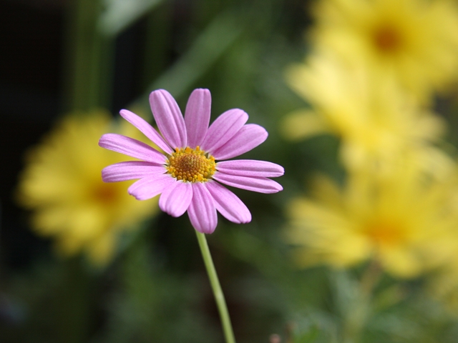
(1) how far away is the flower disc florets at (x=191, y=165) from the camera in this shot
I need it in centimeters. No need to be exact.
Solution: 19 centimeters
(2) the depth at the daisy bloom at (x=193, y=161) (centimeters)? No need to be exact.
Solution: 19 centimeters
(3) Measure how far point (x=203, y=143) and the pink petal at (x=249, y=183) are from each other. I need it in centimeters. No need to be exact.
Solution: 2 centimeters
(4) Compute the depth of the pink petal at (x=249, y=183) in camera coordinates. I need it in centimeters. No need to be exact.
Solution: 18 centimeters
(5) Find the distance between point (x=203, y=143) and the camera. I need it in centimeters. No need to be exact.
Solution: 19 centimeters
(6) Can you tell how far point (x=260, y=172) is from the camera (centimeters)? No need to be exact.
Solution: 18 centimeters
